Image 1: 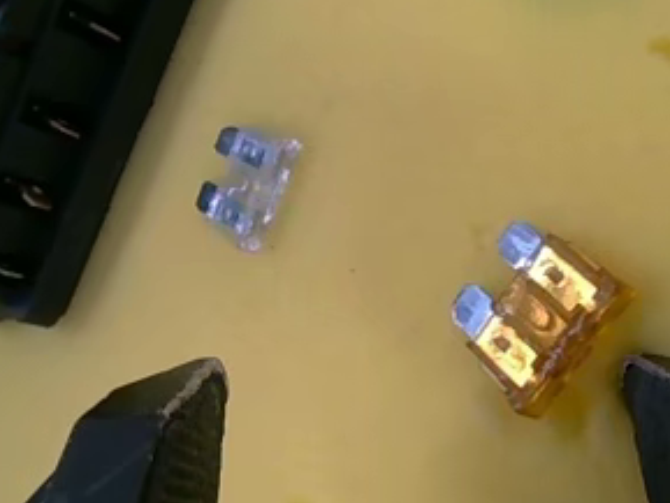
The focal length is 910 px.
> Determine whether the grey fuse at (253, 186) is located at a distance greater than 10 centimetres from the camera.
Yes.
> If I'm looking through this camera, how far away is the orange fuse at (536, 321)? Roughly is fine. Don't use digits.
Ten centimetres.
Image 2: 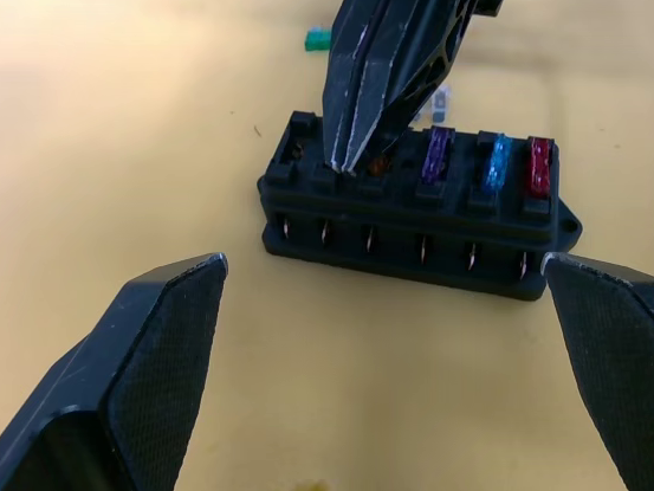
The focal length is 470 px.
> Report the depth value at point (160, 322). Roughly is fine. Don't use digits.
Seven centimetres.
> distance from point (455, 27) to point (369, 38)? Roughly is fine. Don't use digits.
Three centimetres.
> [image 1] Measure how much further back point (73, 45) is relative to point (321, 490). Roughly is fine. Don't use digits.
Four centimetres.
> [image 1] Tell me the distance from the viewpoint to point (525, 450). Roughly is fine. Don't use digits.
Ten centimetres.
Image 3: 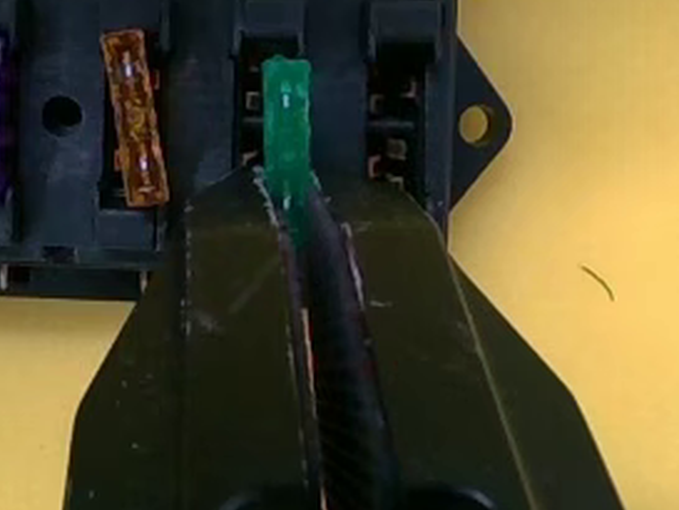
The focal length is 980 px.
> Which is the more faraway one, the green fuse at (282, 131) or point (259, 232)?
The green fuse at (282, 131).
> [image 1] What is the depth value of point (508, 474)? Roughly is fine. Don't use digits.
Ten centimetres.
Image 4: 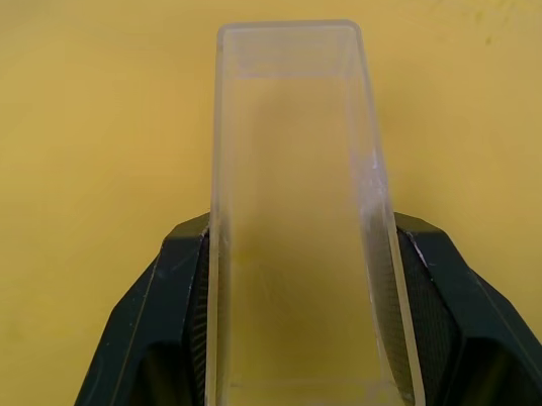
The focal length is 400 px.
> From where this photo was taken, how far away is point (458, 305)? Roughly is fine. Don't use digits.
Seven centimetres.
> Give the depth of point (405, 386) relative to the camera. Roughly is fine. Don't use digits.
Seven centimetres.
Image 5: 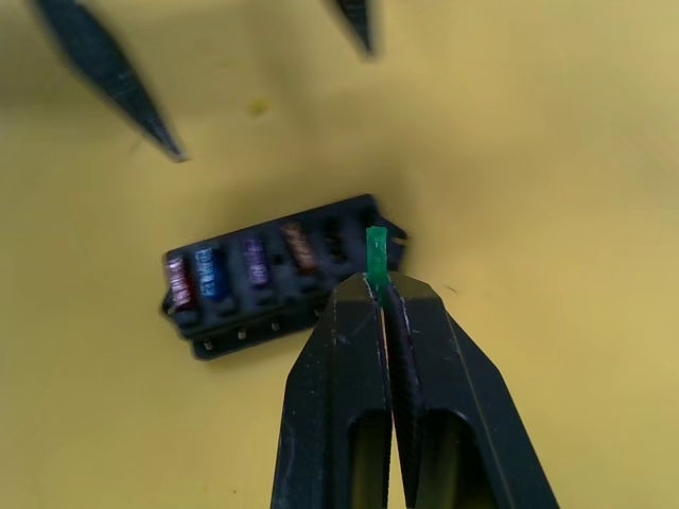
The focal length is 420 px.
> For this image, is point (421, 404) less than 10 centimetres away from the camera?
Yes.
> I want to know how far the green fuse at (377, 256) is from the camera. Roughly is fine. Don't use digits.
Nine centimetres.
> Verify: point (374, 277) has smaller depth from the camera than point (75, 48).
Yes.
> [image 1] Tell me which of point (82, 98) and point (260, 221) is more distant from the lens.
Point (82, 98).
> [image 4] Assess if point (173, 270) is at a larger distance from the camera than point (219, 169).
No.
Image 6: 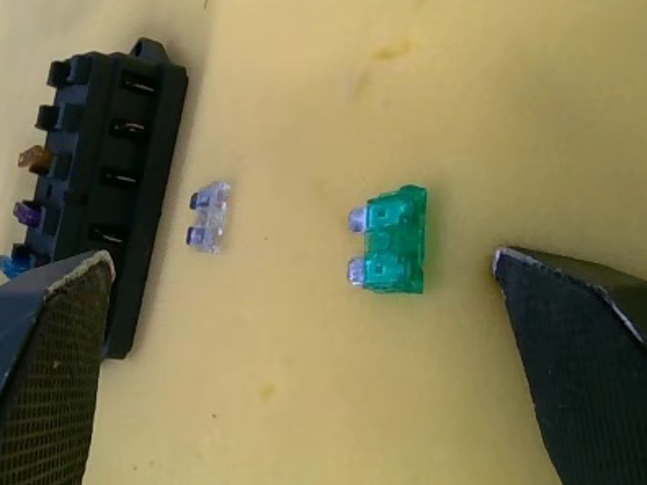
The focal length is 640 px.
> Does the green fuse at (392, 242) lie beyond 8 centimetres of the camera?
Yes.
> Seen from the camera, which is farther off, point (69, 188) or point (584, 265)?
Point (69, 188).
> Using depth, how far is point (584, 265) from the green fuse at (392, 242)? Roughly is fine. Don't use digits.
Three centimetres.
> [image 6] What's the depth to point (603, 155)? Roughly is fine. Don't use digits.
Nine centimetres.
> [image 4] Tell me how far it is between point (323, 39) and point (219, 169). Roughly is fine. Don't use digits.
Five centimetres.
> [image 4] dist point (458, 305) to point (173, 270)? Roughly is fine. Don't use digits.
Five centimetres.
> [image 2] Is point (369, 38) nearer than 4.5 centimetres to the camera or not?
No.
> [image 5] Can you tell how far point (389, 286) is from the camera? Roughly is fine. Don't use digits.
Eight centimetres.
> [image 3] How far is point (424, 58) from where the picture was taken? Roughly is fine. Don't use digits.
Twelve centimetres.
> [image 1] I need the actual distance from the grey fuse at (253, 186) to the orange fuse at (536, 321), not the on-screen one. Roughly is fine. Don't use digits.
Five centimetres.
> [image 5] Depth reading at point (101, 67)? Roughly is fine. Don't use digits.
Thirteen centimetres.
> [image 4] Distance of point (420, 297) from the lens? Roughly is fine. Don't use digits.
Seven centimetres.
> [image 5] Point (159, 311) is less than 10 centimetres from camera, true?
No.
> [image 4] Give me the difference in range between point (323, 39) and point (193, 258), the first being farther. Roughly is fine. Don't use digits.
Four centimetres.
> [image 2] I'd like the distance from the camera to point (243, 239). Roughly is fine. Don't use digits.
Seventeen centimetres.
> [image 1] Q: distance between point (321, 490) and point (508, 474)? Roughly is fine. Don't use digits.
Three centimetres.
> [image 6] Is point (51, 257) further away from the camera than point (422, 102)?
Yes.
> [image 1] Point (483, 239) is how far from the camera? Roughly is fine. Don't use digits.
Eleven centimetres.
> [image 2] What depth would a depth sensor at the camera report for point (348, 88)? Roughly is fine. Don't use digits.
Eleven centimetres.
